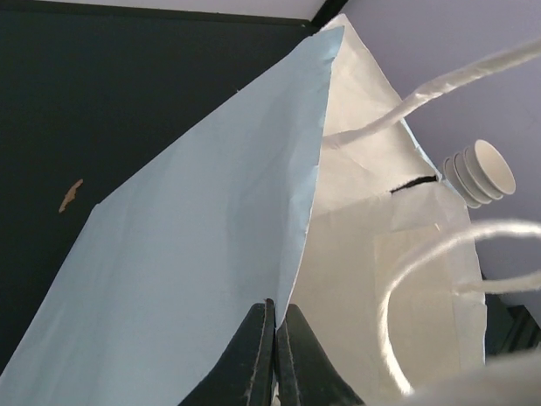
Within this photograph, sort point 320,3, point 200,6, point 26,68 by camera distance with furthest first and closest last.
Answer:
point 320,3, point 200,6, point 26,68

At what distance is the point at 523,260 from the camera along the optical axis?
63.9cm

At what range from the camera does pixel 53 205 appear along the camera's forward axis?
32.0 centimetres

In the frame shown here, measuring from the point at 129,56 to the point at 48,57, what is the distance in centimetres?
9.4

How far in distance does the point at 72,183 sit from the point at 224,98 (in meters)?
0.243

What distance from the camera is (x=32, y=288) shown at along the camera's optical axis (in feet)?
0.932

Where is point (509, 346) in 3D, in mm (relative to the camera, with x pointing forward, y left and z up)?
(582, -412, -247)

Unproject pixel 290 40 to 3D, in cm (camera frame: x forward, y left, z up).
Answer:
(65.8, -3.9, 31.3)

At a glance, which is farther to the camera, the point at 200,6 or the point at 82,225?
the point at 200,6

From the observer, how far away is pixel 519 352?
23.13 inches

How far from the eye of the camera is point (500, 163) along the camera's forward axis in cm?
49.7

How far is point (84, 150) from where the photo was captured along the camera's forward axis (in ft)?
1.176

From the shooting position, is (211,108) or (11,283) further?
(211,108)

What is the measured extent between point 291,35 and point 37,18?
43.0 cm

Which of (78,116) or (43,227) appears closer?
(43,227)

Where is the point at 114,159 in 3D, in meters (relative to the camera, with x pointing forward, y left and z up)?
(0.370, 0.169, 0.047)

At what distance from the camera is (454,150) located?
66.8 cm

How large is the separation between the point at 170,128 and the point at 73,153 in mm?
116

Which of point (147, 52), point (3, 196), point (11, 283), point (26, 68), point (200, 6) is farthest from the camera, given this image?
point (200, 6)

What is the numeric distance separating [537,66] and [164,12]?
1.949 ft

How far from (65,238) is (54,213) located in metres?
0.026

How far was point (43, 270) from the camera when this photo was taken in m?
0.293

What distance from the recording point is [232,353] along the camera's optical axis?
64 mm
